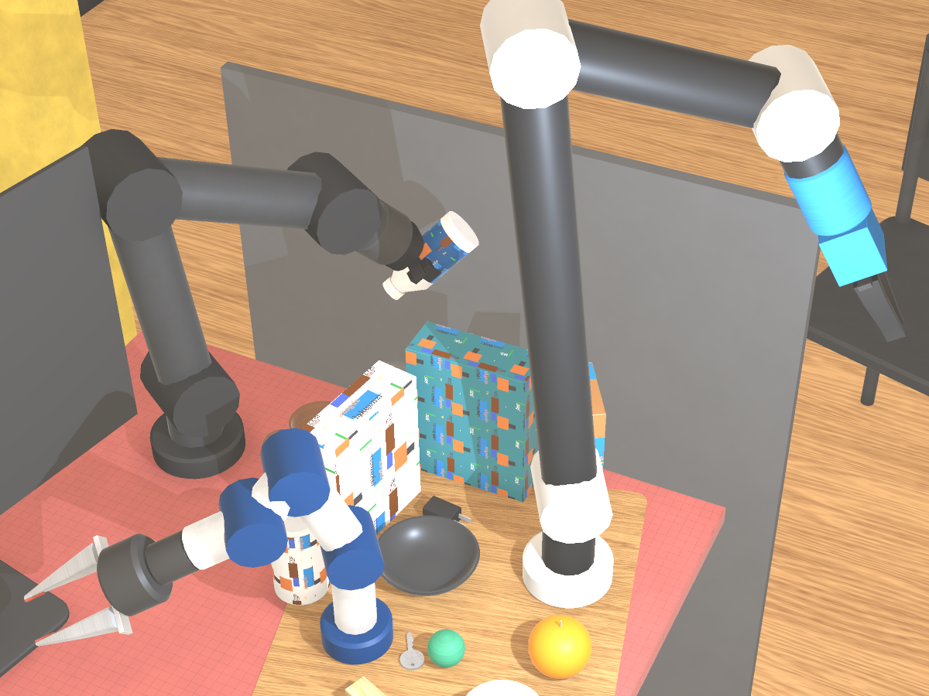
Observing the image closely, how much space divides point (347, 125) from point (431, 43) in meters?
2.359

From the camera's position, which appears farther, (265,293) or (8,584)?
(265,293)

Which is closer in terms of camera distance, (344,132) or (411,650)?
(411,650)

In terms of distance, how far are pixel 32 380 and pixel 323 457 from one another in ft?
1.102

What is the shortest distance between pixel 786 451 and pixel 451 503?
55.1cm

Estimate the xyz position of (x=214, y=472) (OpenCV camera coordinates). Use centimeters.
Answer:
(-32.0, 15.9, 206.9)

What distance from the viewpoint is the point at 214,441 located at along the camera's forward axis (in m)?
2.076

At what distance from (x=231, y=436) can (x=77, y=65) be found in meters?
0.945

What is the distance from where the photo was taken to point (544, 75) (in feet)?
4.758

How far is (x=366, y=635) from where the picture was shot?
5.974 feet

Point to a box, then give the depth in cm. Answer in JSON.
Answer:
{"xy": [474, 410], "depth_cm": 197.1}

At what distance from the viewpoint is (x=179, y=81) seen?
14.560 feet

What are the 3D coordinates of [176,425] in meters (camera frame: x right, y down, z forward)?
(-0.357, 0.096, 2.004)

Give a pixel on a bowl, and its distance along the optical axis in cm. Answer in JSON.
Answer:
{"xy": [428, 555], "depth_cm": 195.7}

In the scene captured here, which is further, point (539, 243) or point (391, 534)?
point (391, 534)

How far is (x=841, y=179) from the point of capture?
1.609 metres

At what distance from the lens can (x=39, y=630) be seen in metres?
1.866

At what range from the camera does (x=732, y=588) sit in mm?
2496

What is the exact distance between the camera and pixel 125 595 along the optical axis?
1.664 m
